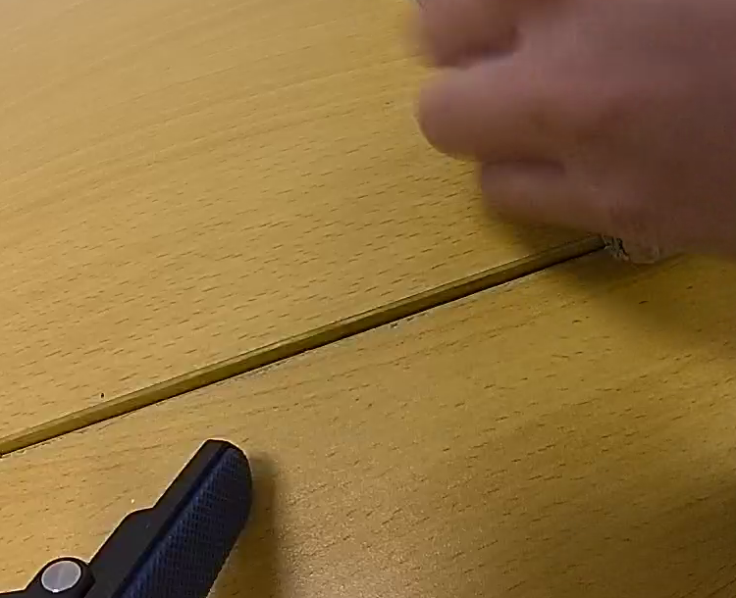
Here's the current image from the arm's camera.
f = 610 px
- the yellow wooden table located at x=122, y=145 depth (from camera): 193 mm.
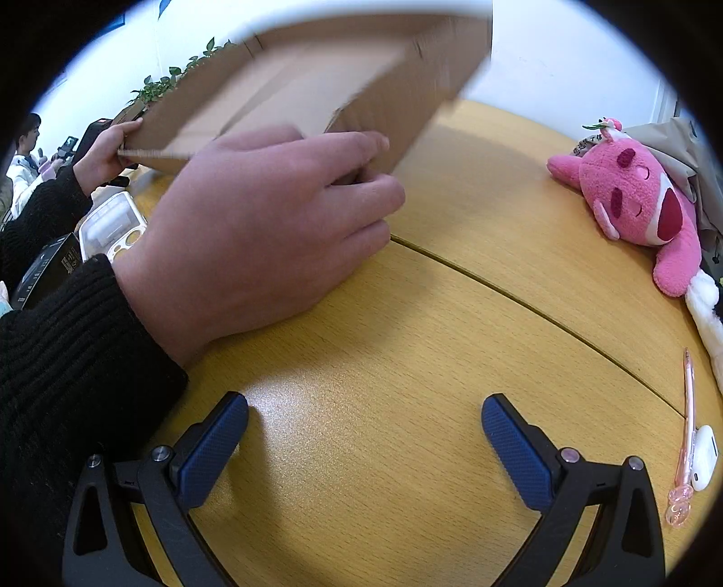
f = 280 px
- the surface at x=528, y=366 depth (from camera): 122 mm.
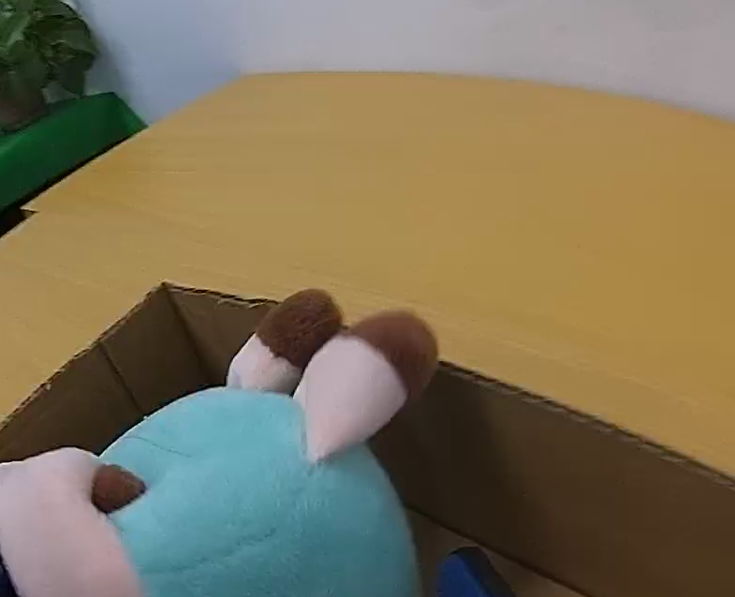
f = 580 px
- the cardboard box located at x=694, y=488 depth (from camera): 121 mm.
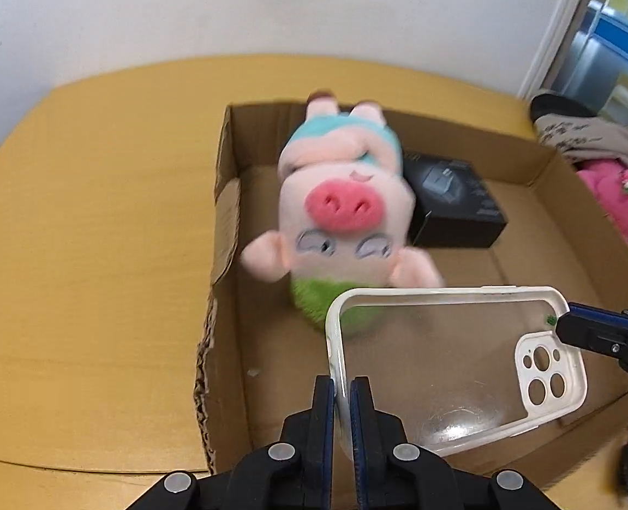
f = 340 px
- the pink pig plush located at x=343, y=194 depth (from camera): 184 mm.
